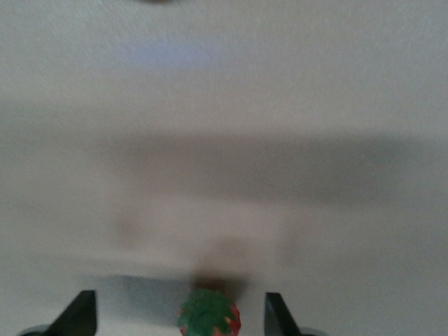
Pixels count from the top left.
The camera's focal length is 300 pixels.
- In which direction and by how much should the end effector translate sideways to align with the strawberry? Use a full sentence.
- The off-center distance of the strawberry from the gripper centerline is 14mm right.
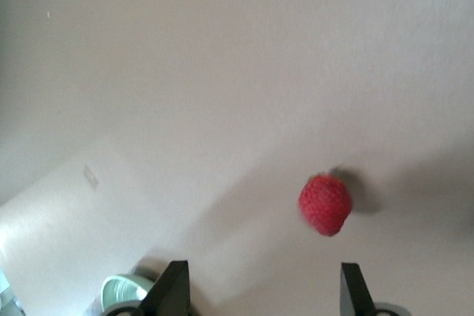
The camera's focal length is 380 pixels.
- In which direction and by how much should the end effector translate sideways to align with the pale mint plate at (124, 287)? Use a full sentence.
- The off-center distance of the pale mint plate from the gripper centerline is 194mm left.
